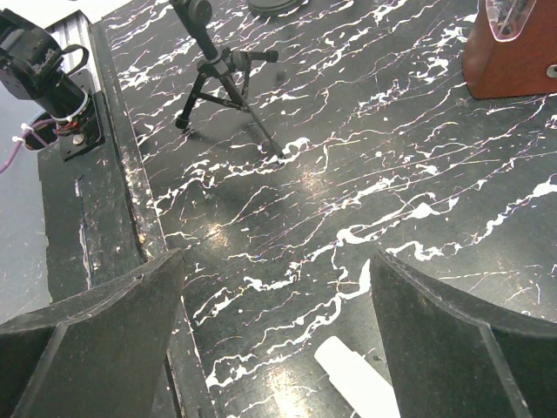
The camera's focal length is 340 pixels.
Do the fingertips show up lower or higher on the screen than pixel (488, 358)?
higher

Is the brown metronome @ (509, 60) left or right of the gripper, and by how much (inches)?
right: 9 in

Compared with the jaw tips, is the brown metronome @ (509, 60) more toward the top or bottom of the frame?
top

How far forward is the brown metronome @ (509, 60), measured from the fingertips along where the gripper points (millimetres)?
about 241 mm

